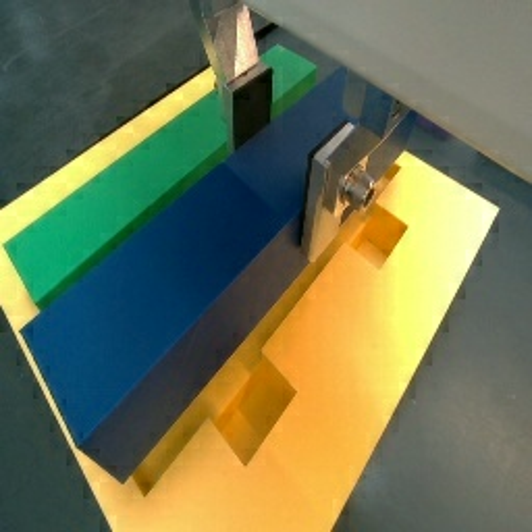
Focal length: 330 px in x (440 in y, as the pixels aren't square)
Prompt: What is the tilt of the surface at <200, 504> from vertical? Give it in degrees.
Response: 89 deg

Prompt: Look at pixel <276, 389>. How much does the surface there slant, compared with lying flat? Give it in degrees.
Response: 88 deg

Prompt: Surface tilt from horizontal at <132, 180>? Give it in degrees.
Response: 1 deg

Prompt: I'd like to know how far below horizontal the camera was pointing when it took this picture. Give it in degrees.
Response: 52 deg

